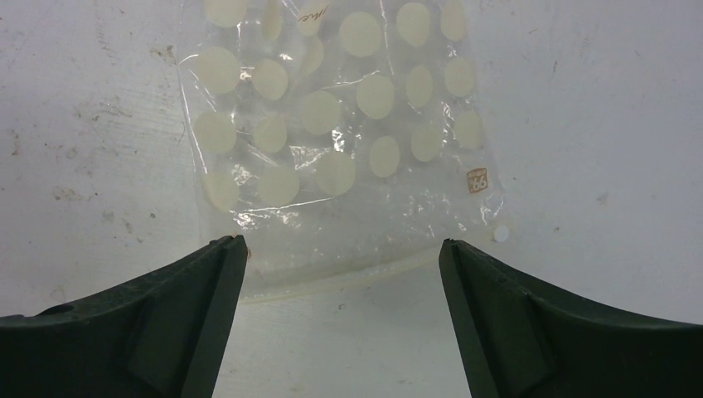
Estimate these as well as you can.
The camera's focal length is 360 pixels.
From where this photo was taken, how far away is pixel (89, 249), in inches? 11.1 inches
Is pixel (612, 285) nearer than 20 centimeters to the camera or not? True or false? false
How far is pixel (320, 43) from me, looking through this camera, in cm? 29.2 centimeters
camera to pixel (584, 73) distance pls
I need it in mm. 325 millimeters
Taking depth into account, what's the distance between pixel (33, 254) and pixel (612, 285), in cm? 50.5 centimeters
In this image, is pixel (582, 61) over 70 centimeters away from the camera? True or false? false
